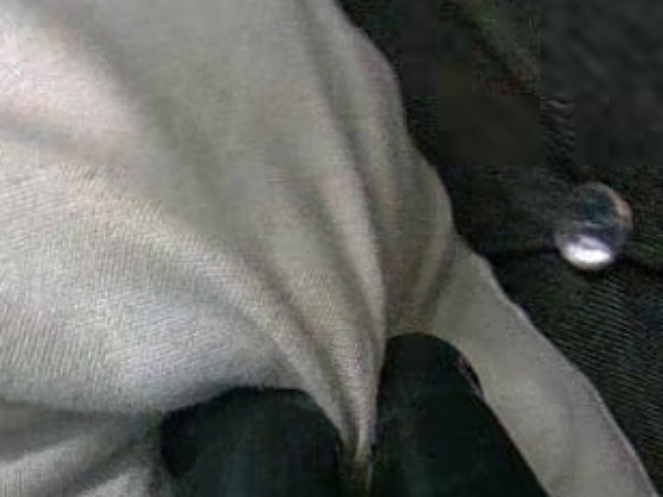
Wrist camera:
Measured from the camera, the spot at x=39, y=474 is 3.1 in away.
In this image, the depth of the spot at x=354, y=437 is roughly 3.0 in.
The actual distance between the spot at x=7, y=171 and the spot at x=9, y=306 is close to 0.5 in.
